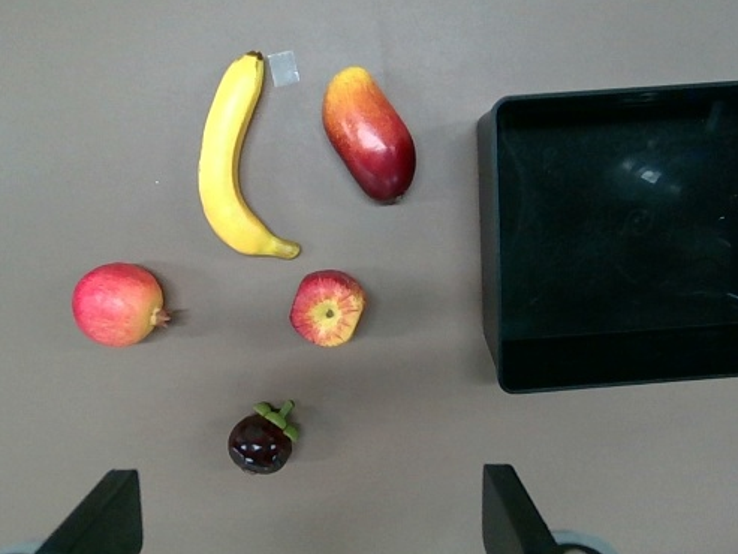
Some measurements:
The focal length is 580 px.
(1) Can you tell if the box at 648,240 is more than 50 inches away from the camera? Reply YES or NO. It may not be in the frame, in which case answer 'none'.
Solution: NO
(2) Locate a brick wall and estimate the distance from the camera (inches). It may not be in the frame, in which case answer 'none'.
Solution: none
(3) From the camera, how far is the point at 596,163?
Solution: 21.8 inches, roughly.
